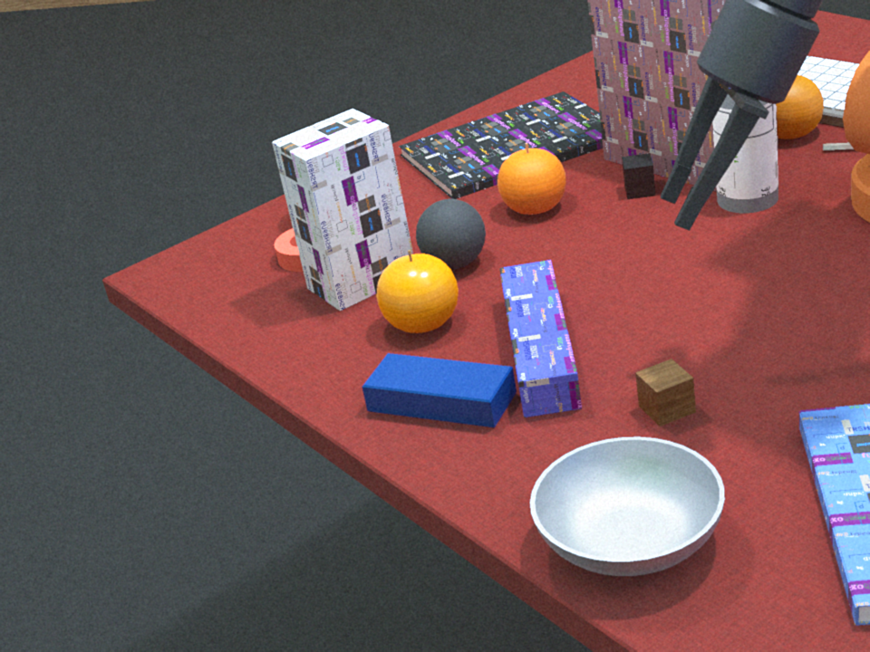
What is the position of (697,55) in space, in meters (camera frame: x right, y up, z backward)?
(0.247, 0.254, -1.272)

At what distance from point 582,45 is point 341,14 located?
900 mm

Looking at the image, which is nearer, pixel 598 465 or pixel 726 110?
pixel 598 465

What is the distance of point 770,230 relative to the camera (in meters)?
1.255

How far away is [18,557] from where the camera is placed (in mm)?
2122

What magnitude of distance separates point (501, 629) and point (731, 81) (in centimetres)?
106.2

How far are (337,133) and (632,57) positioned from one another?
0.322 metres

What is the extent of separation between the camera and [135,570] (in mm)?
2050

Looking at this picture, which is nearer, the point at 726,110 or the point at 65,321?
the point at 726,110

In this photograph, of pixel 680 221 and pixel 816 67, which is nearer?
pixel 680 221

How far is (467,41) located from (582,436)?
2871 millimetres

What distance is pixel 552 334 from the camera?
1.098 metres

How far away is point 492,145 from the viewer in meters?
1.487

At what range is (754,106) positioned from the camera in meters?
0.914

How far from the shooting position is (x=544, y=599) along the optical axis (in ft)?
2.976

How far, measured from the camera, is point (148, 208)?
3160 millimetres

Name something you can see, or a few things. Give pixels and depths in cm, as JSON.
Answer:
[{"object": "block", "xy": [440, 389], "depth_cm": 107.1}, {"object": "bowl", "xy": [628, 505], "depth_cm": 95.2}]

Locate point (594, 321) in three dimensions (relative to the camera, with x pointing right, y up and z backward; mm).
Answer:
(138, 4, -1171)
